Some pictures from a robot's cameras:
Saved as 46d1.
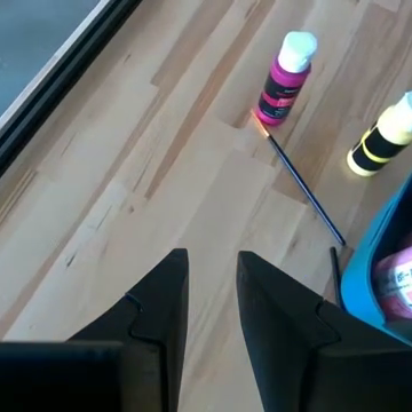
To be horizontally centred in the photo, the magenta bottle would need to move left.
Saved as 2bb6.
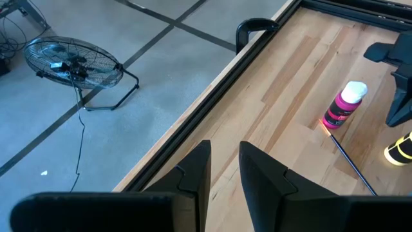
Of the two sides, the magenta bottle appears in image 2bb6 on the right.
